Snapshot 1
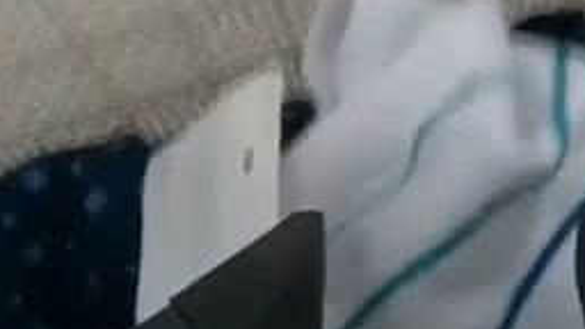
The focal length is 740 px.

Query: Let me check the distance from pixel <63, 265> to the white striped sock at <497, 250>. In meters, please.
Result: I get 0.089 m.
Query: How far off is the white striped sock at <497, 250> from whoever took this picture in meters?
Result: It's about 0.117 m away.
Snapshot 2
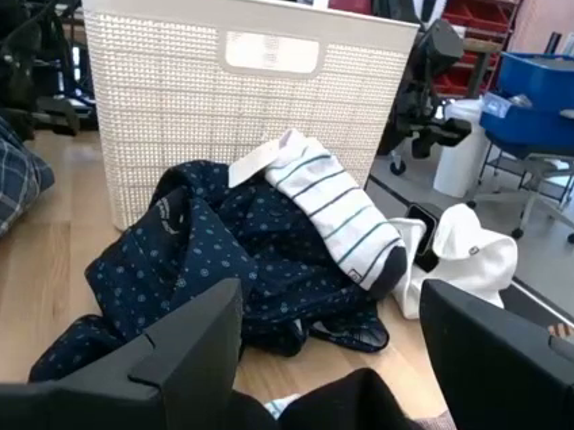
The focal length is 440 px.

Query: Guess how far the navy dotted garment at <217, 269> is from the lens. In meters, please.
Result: 0.295 m from the camera.
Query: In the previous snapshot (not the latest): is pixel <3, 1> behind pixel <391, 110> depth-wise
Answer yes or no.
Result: yes
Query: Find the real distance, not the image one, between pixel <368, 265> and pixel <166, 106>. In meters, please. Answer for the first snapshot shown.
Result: That's roughly 0.093 m.
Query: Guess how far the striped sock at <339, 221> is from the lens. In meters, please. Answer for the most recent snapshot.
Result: Its depth is about 0.371 m.
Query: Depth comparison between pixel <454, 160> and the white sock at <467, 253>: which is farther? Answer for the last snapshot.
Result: Pixel <454, 160> lies farther out.
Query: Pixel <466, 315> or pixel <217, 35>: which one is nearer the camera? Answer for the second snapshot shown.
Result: Looks like pixel <466, 315>.
